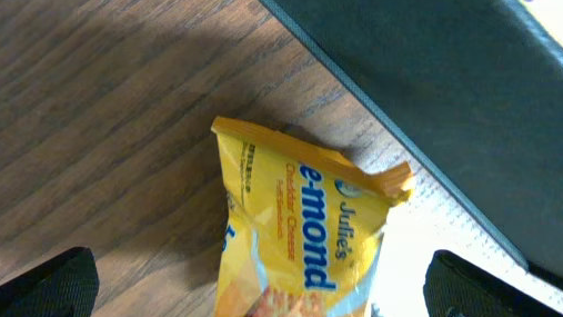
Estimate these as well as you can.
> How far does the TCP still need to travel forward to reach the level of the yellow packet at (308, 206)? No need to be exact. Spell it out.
Eight millimetres.
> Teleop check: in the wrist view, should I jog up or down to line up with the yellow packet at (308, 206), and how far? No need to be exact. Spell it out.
Fourteen millimetres up.
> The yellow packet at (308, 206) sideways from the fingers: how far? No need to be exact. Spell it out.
Fourteen millimetres to the right.
